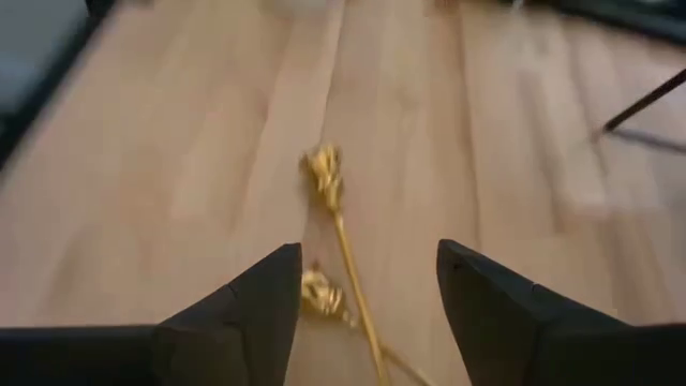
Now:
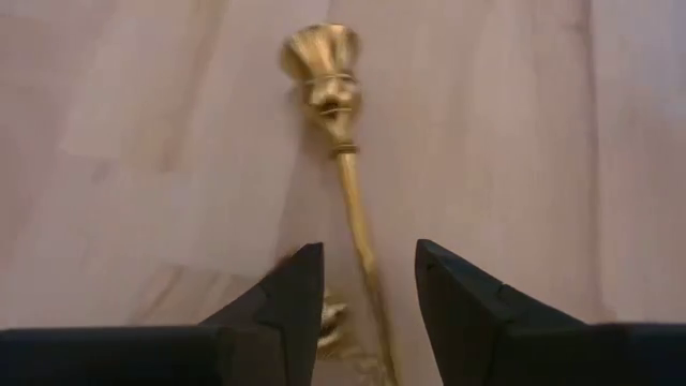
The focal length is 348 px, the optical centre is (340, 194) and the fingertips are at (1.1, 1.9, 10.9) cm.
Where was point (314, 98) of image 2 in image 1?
[320, 186]
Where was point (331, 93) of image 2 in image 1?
[329, 184]
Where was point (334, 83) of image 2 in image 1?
[330, 178]
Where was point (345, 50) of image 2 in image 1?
[334, 162]
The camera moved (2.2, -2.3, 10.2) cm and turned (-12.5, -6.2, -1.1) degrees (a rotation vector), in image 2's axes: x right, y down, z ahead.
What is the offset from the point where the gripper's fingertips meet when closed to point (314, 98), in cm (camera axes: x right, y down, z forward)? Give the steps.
In image 1: (320, 186)
Lens distortion: small
With the camera's turn undone = (320, 186) rotated by (12.5, 6.2, 1.1) degrees = (359, 108)
Shift in x = 359 − 314 = 45 px
Pixels from centre = 359 − 340 = 19 px
Depth = (focal length × move right − pixels from centre × move ahead) / shift = (348 × 2.2 − 19 × 10.2) / 45 = (765.6 − 193.8) / 45 = 571.8 / 45 = 12.7 cm
Right of the camera = (x − centre x) × depth / focal length = (314 − 340) × 12.7 / 348 = -0.9 cm
Down from the camera = (y − centre y) × depth / focal length = (98 − 194) × 12.7 / 348 = -3.5 cm
From the fingertips = (right, down, depth) − fingertips = (-0.9, -3.5, 12.7) − (1.1, 1.9, 10.9) = (-2.0, -5.4, 1.8) cm
Between the fingers? no
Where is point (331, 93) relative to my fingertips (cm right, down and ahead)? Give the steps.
In image 1: (329, 184)
Lens distortion: small
With the camera's turn undone = (329, 184) rotated by (12.5, 6.2, 1.1) degrees = (368, 106)
Shift in x = 368 − 331 = 37 px
Pixels from centre = 368 − 340 = 28 px
Depth = (focal length × move right − pixels from centre × move ahead) / shift = (348 × 2.2 − 28 × 10.2) / 37 = (765.6 − 285.6) / 37 = 480 / 37 = 13.0 cm
Right of the camera = (x − centre x) × depth / focal length = (331 − 340) × 13.0 / 348 = -0.3 cm
Down from the camera = (y − centre y) × depth / focal length = (93 − 194) × 13.0 / 348 = -3.8 cm
From the fingertips = (right, down, depth) − fingertips = (-0.3, -3.8, 13.0) − (1.1, 1.9, 10.9) = (-1.4, -5.7, 2.1) cm
Between the fingers? no
